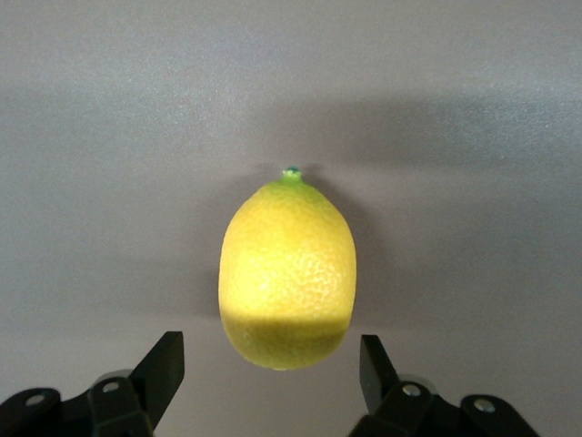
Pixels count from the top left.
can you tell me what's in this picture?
a yellow lemon with a greenish tip sits on a plain grey surface, with two black gripper fingers reaching in from the bottom corners.
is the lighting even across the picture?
no, there are soft shadows and brighter patches
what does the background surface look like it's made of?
maybe metal or smooth plastic
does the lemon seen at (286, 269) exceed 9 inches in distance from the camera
No.
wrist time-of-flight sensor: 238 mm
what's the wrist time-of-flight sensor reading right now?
238 mm
